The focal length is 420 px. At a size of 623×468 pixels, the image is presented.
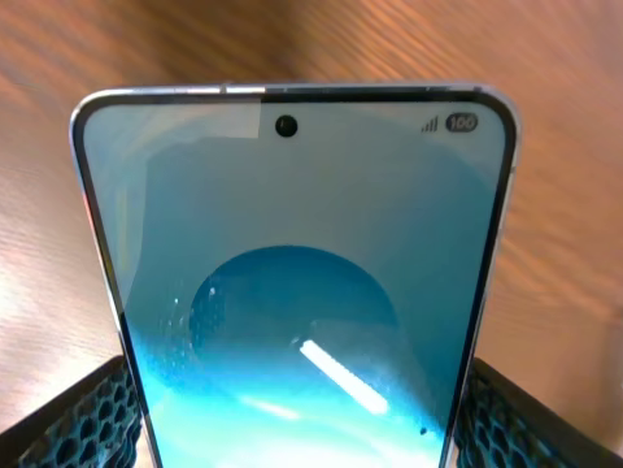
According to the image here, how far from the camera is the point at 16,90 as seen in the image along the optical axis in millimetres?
175

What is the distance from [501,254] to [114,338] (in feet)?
0.961

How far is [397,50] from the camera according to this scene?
0.838ft

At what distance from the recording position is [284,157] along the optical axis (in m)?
0.066

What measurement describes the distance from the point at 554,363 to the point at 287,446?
428 millimetres

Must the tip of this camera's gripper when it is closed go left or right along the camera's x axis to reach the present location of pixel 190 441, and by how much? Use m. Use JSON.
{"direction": "left", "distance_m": 0.023}

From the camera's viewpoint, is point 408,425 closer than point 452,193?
No

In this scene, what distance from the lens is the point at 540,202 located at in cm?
35.4

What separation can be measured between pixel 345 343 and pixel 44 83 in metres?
0.180

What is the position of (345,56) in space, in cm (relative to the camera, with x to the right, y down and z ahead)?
(1.9, -10.1, 24.2)

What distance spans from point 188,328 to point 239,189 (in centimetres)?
3.1

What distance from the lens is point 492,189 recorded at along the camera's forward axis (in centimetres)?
6.8

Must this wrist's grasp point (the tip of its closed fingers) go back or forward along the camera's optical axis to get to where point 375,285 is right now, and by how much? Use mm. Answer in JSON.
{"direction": "back", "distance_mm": 19}

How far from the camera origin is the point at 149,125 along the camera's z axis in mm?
64

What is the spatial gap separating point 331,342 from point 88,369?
7.59 inches

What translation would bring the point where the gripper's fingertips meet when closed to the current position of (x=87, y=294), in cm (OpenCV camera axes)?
(-10.9, -0.3, 11.5)

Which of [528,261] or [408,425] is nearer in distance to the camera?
[408,425]

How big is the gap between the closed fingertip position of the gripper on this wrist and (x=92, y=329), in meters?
0.164

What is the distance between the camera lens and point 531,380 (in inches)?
16.65

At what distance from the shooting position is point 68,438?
2.69 inches

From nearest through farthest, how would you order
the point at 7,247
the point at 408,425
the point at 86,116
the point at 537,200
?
the point at 86,116 → the point at 408,425 → the point at 7,247 → the point at 537,200

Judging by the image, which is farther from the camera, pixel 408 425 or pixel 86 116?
pixel 408 425

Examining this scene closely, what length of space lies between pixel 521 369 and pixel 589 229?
0.146 metres

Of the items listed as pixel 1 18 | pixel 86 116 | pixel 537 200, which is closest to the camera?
pixel 86 116

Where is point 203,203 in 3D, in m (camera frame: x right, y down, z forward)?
(-0.018, -0.005, 0.070)

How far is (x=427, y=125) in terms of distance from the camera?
64 millimetres

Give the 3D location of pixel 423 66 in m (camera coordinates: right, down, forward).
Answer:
(0.070, -0.104, 0.267)
